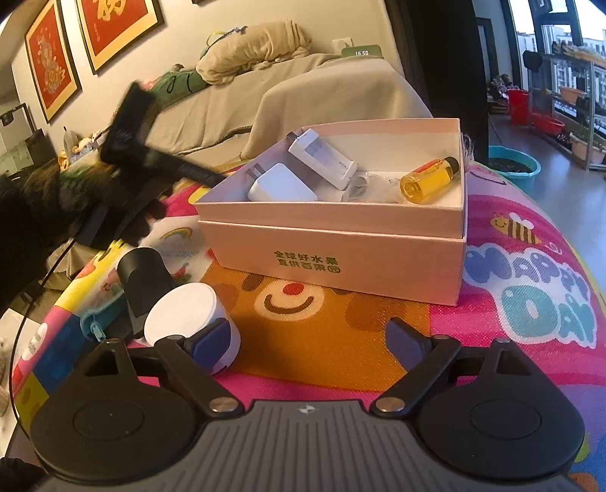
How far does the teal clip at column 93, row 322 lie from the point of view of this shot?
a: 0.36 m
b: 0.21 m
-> b
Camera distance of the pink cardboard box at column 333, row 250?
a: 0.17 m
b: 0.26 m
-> a
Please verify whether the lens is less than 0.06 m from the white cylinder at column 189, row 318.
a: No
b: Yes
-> a
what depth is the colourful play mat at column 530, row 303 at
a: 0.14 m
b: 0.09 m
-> a
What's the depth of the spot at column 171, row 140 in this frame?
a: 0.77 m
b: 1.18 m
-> b
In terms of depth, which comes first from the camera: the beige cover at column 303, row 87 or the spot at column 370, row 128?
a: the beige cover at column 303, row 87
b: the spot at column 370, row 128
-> b
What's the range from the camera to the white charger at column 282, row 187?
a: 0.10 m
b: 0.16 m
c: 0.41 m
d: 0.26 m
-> d
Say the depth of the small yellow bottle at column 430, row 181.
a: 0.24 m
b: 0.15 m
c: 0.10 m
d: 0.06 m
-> a
